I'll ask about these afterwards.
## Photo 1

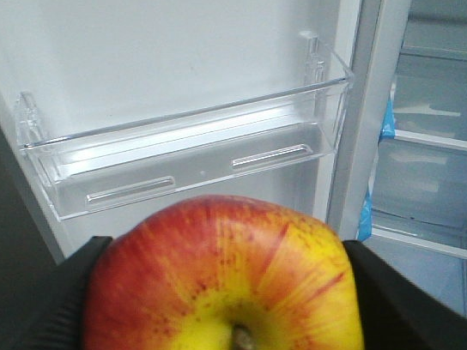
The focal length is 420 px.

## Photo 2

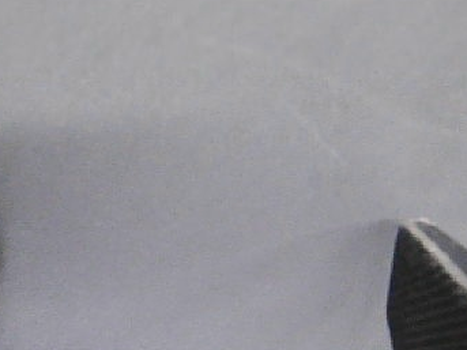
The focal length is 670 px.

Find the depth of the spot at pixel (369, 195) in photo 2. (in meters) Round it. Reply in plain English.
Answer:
0.13 metres, roughly.
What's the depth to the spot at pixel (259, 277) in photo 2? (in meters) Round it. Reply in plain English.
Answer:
Somewhere near 0.13 metres.
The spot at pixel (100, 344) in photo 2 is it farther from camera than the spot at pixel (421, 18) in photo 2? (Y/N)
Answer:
Y
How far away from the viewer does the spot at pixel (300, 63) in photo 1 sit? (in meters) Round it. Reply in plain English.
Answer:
Roughly 0.40 metres.
